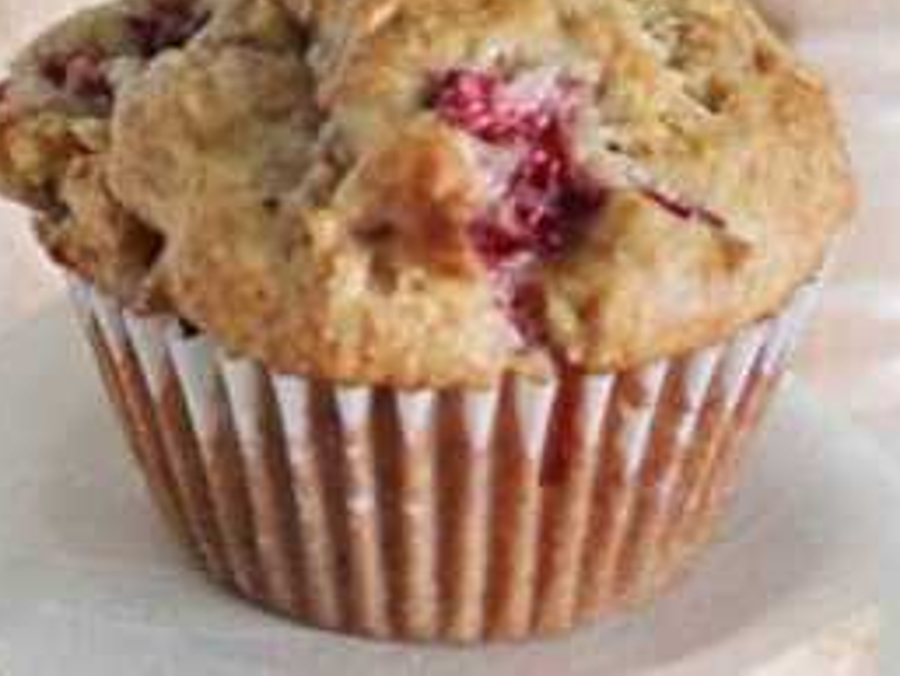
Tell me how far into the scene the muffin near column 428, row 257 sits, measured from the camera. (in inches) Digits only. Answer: 19.1
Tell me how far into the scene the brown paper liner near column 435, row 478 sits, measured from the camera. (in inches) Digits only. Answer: 19.8
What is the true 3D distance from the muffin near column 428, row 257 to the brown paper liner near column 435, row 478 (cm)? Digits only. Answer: 2.8
